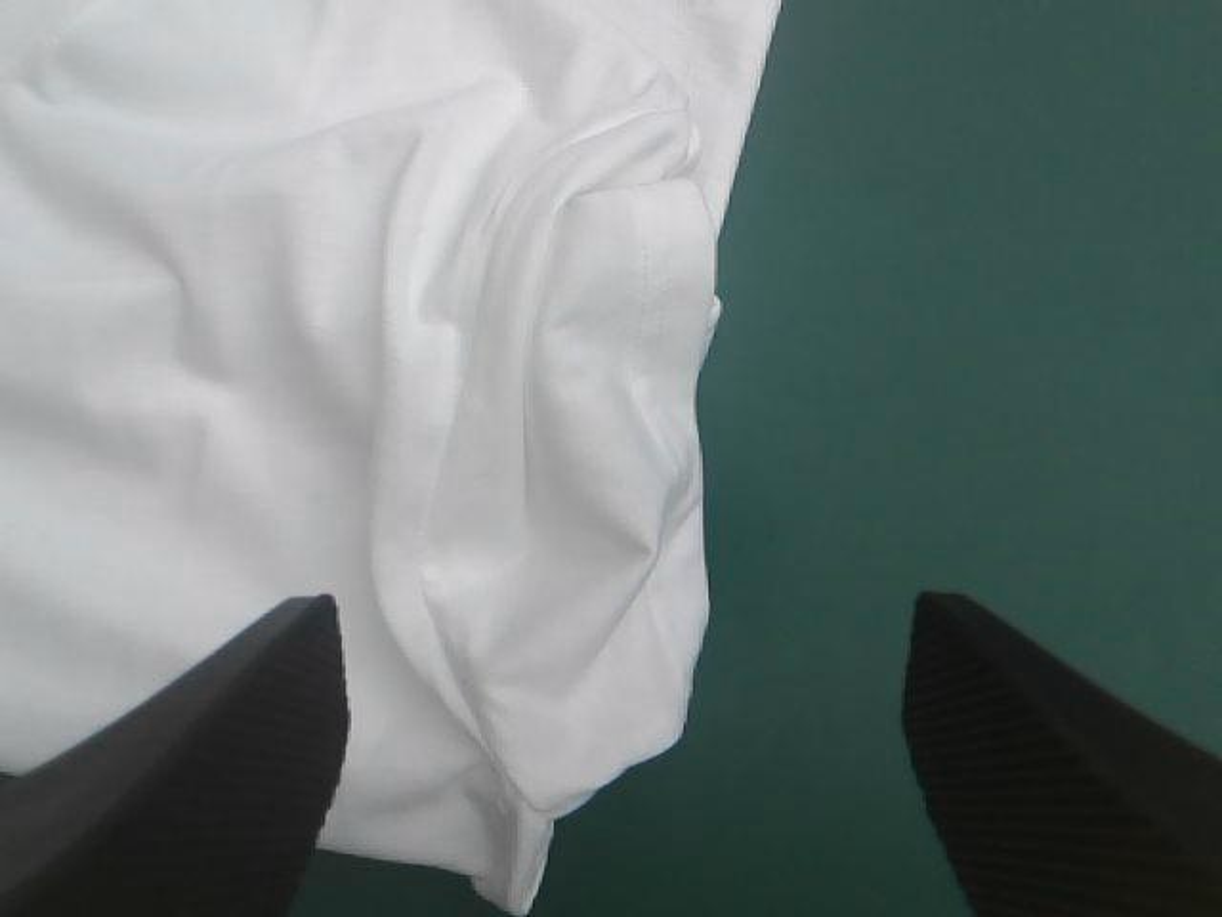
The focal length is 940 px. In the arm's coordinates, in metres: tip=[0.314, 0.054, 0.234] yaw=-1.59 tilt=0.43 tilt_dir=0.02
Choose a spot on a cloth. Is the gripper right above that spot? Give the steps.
Cloth: pixel (358, 304)
Where the gripper would land: (620, 561)
Offset right in the picture ~ -0.075 m
Offset up in the picture ~ 0.072 m
Picture right, in the arm's axes = (cos(yaw), sin(yaw)) = (cos(-1.59), sin(-1.59)) = (-0.019, -1.000)
Picture up, in the arm's axes = (-sin(yaw), cos(yaw)) = (1.000, -0.019)
Move = offset right * picture right + offset up * picture up = -0.075 * (-0.019, -1.000) + 0.072 * (1.000, -0.019) = (0.073, 0.074) m
Target = tip + move = (0.314, 0.054) + (0.073, 0.074) = (0.387, 0.128) m
Length of the move = sqrt(0.073**2 + 0.074**2) = 0.104 m
Lined up (within 0.02 m)? 0.104 >= 0.02, so no
